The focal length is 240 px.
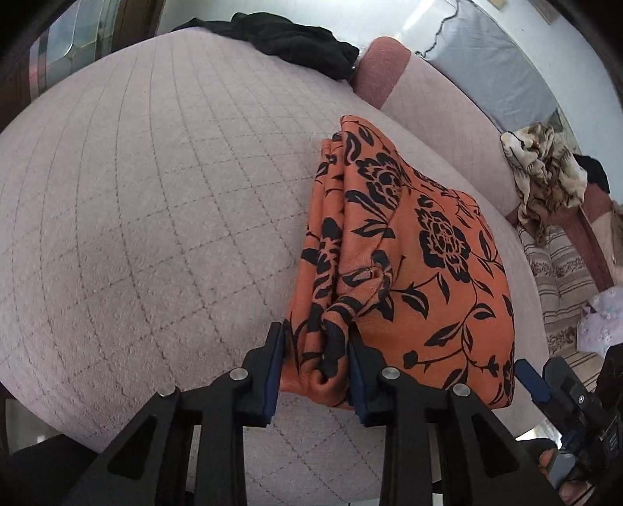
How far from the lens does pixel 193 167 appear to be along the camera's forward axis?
193mm

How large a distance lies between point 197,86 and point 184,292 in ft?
1.047

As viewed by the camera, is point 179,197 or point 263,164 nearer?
point 179,197

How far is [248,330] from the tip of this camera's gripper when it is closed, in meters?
0.051

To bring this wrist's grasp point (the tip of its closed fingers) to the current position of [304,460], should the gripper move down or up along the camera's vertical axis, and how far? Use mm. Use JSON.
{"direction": "down", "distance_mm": 101}

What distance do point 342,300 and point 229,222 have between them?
0.396ft

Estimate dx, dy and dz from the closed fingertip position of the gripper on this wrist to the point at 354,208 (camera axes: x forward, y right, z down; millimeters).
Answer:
(13, 26, -71)

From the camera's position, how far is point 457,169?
535 millimetres

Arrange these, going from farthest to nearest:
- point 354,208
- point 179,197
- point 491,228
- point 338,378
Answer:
point 491,228, point 179,197, point 354,208, point 338,378

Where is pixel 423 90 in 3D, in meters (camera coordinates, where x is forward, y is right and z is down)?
(0.406, 0.262, -0.415)

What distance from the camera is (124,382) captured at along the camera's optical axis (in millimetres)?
103

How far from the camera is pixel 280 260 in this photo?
19.0cm

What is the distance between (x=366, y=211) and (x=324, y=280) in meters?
0.055

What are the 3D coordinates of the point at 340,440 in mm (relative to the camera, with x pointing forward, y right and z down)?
(143, 21, 130)

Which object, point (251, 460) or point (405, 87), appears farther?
point (405, 87)

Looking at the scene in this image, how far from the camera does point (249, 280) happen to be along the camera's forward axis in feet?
0.564

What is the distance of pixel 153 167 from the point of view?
175 mm

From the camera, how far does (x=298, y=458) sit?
126 millimetres

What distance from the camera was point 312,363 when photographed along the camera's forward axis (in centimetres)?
10.2

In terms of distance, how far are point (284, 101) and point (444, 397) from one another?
0.406m

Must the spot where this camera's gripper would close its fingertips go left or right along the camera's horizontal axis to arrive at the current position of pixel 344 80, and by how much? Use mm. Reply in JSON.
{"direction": "right", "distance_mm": 74}

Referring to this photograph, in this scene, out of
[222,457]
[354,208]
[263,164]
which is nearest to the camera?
[222,457]

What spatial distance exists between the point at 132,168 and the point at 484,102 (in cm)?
85.4

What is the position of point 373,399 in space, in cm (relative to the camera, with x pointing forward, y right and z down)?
(6.9, 2.0, 4.4)

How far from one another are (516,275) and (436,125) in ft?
1.438

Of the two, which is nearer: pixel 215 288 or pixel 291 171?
pixel 215 288

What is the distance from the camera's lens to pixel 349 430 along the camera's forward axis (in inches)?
5.85
